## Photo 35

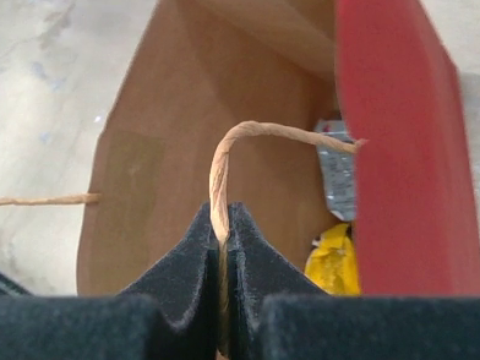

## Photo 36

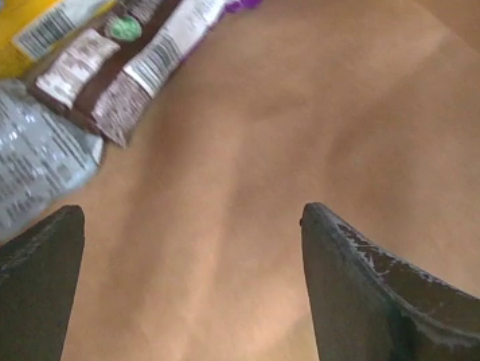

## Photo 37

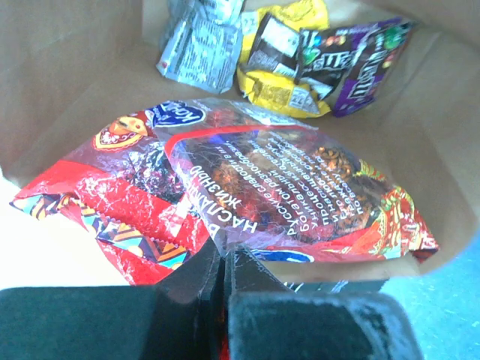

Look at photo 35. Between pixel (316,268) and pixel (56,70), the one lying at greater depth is pixel (56,70).
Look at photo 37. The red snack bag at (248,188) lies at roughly 143 mm from the camera.
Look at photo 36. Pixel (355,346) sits 99 mm from the camera.
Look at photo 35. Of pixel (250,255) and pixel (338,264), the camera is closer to pixel (250,255).
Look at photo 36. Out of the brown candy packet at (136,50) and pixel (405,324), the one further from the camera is the brown candy packet at (136,50).
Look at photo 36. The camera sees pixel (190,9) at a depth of 257 mm.
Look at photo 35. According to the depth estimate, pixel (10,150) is 617 mm from the camera.
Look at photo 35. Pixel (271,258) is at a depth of 97 mm.
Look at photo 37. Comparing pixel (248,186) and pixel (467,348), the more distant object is pixel (467,348).
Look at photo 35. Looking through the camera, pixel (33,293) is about 576 mm away.
